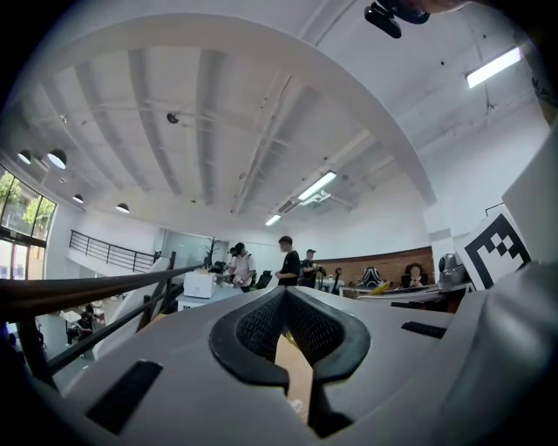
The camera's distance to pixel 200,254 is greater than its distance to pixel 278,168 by 6.5 ft.
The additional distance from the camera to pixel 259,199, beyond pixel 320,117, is 9.5 ft.
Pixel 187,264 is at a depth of 15.7 ft.
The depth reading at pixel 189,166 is 10.4 ft.
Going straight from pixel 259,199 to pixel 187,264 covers 13.6 ft.
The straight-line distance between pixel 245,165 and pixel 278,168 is 2.8 ft.
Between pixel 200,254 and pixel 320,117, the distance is 20.5 ft.
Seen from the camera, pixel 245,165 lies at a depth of 10.3 ft.
